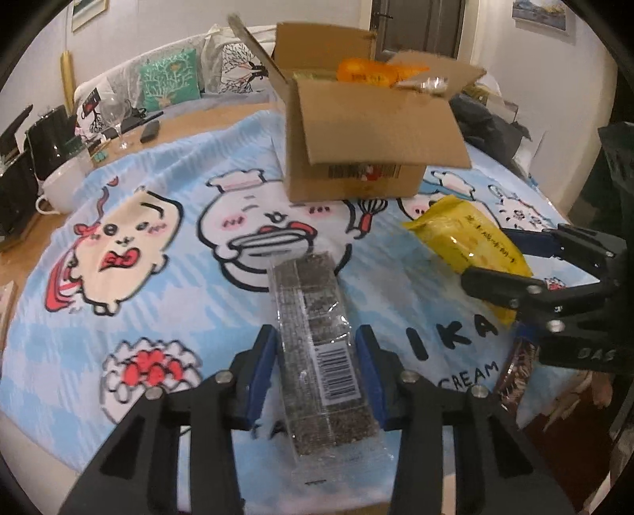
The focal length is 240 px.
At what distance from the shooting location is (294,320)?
12.7cm

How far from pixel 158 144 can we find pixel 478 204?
0.545 metres

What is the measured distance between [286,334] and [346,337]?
3.1 centimetres

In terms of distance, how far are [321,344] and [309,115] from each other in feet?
0.438

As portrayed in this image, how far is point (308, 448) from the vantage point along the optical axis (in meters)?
0.088

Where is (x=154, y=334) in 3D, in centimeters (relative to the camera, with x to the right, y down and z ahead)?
(-10.7, 4.4, 13.0)

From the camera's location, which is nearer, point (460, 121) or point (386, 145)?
point (386, 145)

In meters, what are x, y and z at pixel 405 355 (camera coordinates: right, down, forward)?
(0.054, 0.053, 0.133)

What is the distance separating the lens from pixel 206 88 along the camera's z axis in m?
1.108

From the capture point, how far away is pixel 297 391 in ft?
0.343

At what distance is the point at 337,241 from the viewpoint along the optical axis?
0.193 m

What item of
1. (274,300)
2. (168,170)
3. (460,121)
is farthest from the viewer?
(460,121)

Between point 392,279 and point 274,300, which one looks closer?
point 274,300

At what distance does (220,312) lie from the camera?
146mm

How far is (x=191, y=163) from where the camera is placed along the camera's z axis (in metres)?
0.253

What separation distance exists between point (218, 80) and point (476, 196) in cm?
156.9

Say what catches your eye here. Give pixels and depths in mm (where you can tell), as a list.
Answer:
- open cardboard box (357, 131): 135 mm
- wine glass (119, 119)
- orange packet (369, 73): 131 mm
- white mug (60, 190)

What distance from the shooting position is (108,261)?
6.38 inches
